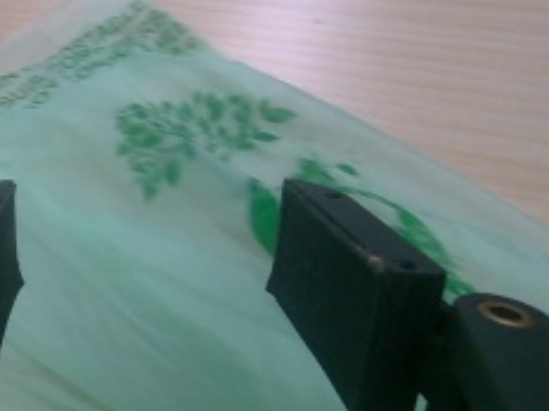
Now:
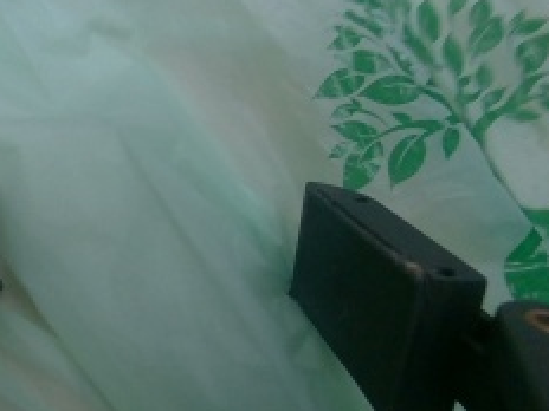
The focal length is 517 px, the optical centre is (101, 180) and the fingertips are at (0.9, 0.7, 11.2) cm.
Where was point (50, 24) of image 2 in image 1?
out of view
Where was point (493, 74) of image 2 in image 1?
[225, 129]
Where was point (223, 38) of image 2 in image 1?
[66, 152]
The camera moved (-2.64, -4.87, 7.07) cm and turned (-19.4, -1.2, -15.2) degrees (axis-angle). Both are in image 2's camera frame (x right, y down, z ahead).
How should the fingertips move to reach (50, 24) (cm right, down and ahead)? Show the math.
In image 1: out of view, so can't triangulate
Depth: about 12.5 cm
Right of the camera = (x - centre x) * depth / focal length = (50 - 101) * 12.5 / 517 = -1.2 cm
Down from the camera = (y - centre y) * depth / focal length = (24 - 180) * 12.5 / 517 = -3.8 cm
From the fingertips = (right, down, depth) - fingertips = (-1.2, -3.8, 12.5) - (0.9, 0.7, 11.2) = (-2.1, -4.5, 1.3) cm
Would closing now pinch that exact spot? no
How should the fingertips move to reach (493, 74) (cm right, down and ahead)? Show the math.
In image 1: (225, 129)
Lens distortion: small
With the camera's turn undone = (225, 129) rotated by (19.4, 1.2, 15.2) degrees = (282, -19)
Disparity in x = 282 - 493 = -211 px
Pixels from centre = 282 - 101 = 181 px
Depth = (focal length * move right - pixels from centre * move ahead) / disparity = (517 * (-2.64) - 181 * 7.07) / (-211) = (-1364.88 - 1279.67) / (-211) = -2644.55 / (-211) = 12.5 cm
Right of the camera = (x - centre x) * depth / focal length = (493 - 101) * 12.5 / 517 = 9.5 cm
Down from the camera = (y - centre y) * depth / focal length = (74 - 180) * 12.5 / 517 = -2.6 cm
From the fingertips = (right, down, depth) - fingertips = (9.5, -2.6, 12.5) - (0.9, 0.7, 11.2) = (8.6, -3.3, 1.3) cm
Would closing now pinch that exact spot? no
